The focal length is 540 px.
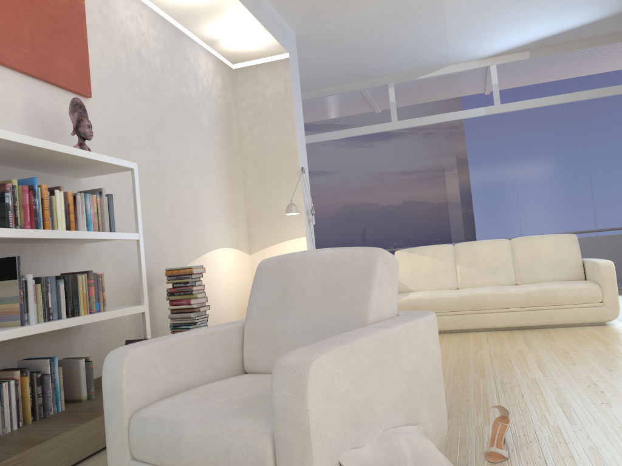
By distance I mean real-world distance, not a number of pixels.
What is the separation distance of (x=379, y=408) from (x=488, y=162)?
7.09 metres

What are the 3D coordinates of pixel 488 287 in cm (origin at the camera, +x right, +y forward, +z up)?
(175, 531, -54)

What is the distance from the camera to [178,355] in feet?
6.55

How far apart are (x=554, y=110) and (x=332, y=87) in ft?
11.0

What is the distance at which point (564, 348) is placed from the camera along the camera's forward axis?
3.95 m

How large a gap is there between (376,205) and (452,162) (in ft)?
18.8

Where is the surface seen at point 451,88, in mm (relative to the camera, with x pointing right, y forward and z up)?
(2381, 9122, 2453)

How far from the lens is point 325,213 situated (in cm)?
1334

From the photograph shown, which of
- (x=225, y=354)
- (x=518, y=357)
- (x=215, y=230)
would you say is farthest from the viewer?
(x=215, y=230)

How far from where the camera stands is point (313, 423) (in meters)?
1.35

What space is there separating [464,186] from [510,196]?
2.23ft

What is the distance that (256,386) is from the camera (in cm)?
189

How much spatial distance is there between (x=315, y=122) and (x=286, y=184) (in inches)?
316

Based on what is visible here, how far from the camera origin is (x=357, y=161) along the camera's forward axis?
1381cm

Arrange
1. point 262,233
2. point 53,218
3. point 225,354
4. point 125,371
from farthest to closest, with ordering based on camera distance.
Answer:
point 262,233
point 53,218
point 225,354
point 125,371

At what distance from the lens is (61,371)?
2.80 m

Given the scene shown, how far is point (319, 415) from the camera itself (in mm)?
1369

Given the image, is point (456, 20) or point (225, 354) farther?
point (456, 20)

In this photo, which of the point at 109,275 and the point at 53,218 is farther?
the point at 109,275

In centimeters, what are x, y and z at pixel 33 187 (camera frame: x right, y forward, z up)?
(-142, 276, 23)

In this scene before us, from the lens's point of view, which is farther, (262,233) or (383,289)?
(262,233)

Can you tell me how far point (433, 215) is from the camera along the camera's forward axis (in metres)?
14.6

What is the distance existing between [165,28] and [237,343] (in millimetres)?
3764
